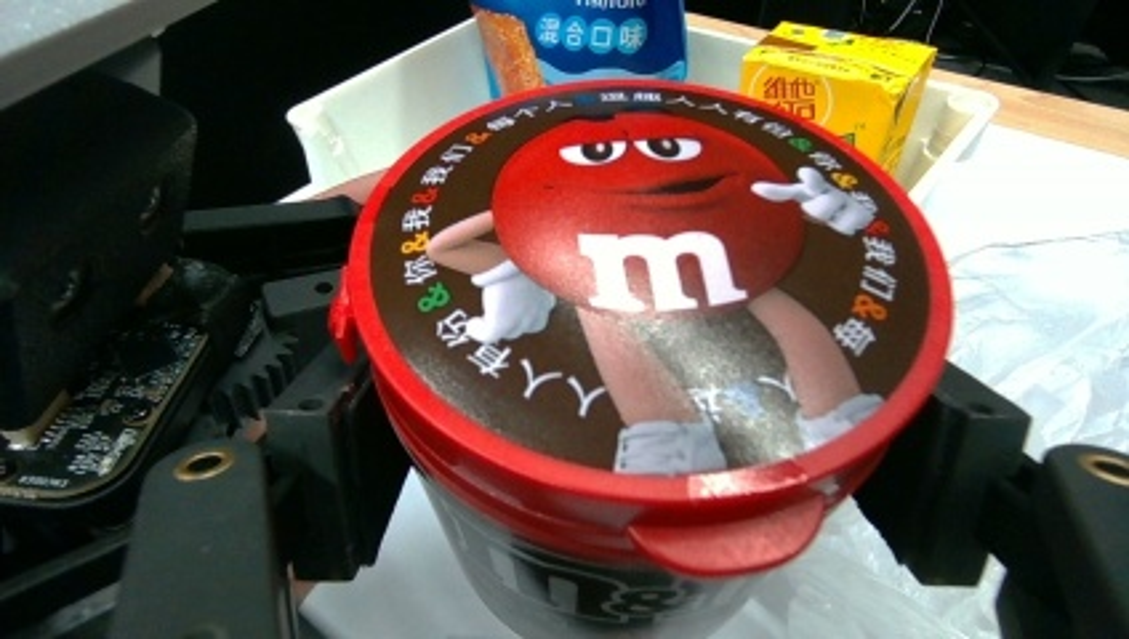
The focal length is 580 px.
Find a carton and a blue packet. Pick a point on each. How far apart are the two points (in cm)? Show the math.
Carton: at (845, 78), depth ≈ 21.3 cm
Blue packet: at (555, 41), depth ≈ 29.0 cm
Gap in the image plane ≈ 12.0 cm
Depth gap = 29.0 - 21.3 = 7.7 cm
Distance = sqrt(gap in the image plane^2 + depth gap^2) = sqrt(12.0^2 + 7.7^2) = 14.3 cm
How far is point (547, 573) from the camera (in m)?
0.066
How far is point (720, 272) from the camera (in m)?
0.067
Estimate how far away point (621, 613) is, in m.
0.072
